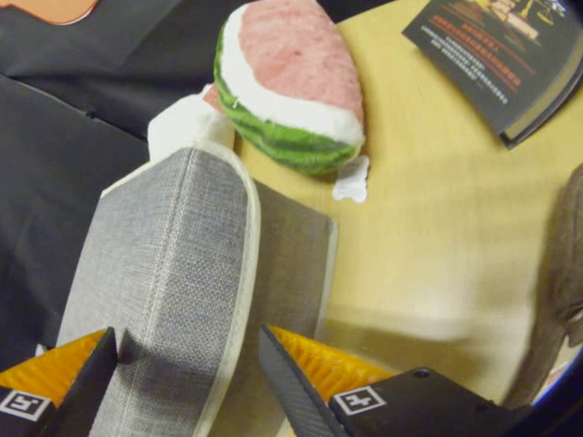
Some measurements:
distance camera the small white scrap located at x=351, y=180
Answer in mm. 324
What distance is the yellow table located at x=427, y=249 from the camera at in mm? 251
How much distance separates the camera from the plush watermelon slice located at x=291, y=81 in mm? 247
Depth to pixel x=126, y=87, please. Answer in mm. 649
